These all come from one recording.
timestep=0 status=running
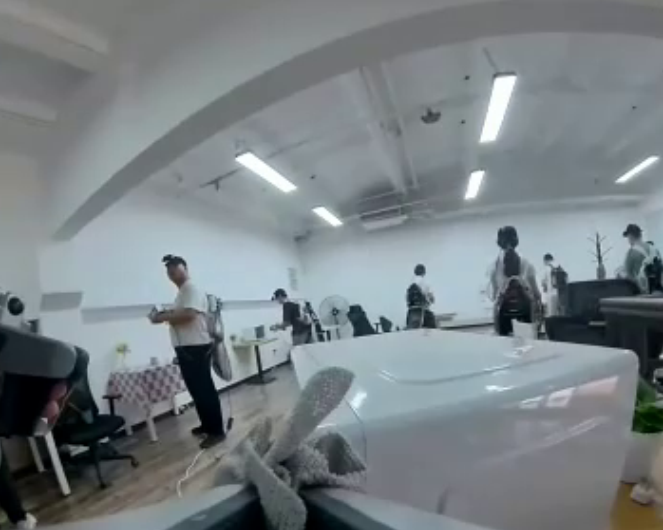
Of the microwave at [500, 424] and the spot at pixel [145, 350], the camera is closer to the microwave at [500, 424].
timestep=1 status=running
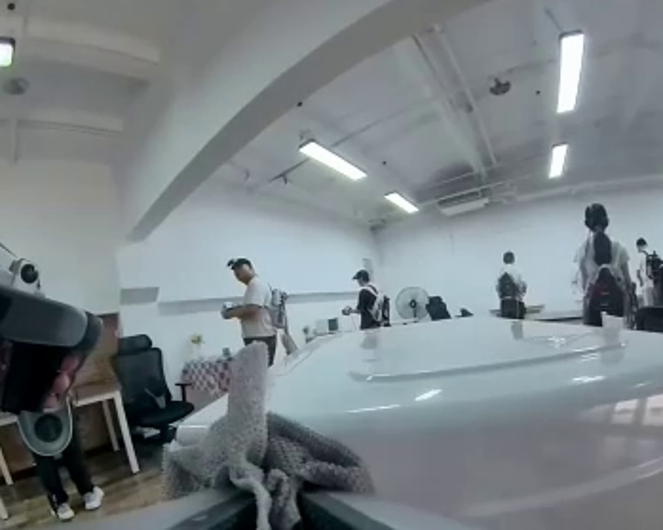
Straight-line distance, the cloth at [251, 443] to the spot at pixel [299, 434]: 0.02 m.
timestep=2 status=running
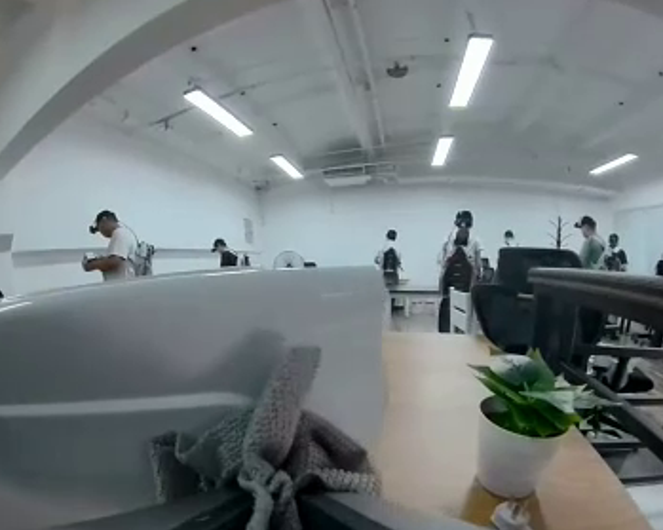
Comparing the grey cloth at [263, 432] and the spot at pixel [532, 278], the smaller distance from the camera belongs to the grey cloth at [263, 432].
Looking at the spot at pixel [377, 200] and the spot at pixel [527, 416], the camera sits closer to the spot at pixel [527, 416].
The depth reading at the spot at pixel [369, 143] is 5.45 m.
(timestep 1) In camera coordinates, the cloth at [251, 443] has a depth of 0.09 m.
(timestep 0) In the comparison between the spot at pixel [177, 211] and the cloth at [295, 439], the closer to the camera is the cloth at [295, 439].
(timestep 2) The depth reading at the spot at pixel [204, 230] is 4.67 m.
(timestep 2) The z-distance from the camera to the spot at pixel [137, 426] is 0.08 m.
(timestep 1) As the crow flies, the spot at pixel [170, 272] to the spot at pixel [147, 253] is 0.33 m.
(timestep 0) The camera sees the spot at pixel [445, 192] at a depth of 5.70 m.
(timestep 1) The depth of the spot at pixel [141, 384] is 2.11 m.
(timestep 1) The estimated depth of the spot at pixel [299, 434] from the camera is 0.09 m.
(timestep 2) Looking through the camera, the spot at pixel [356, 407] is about 0.11 m away.
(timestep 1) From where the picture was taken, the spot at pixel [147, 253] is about 2.70 m away.
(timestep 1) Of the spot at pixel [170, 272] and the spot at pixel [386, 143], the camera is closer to the spot at pixel [170, 272].
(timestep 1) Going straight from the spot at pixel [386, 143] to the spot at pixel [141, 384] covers 4.36 m.
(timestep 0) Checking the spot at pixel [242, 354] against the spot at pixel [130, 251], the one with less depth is the spot at pixel [130, 251].
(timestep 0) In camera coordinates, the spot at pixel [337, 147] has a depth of 4.25 m.
